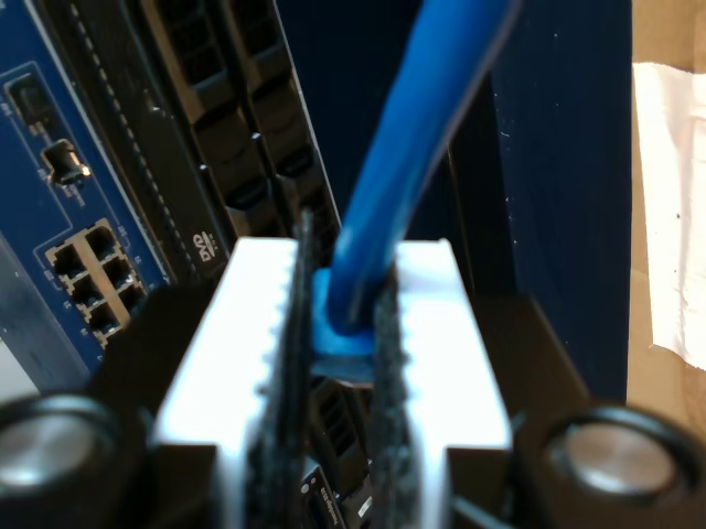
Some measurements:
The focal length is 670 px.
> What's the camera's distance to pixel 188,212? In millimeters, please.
Pixel 188,212 sits about 270 mm away.
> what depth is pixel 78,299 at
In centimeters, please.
About 26.2 cm from the camera.
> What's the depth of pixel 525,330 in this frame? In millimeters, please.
It's roughly 84 mm from the lens.
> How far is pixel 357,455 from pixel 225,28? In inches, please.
Close to 9.1 in.
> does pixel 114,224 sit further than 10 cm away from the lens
Yes
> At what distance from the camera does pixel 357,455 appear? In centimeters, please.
Maybe 36.9 cm.
